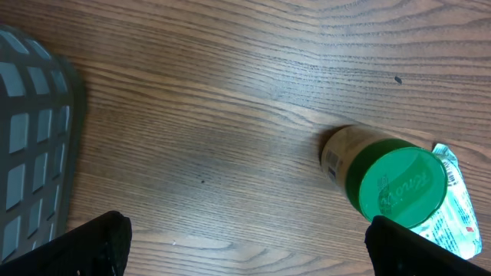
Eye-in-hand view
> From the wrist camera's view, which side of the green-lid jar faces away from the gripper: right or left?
right
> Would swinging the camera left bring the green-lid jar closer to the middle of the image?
no
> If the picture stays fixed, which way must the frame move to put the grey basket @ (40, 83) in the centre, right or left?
left
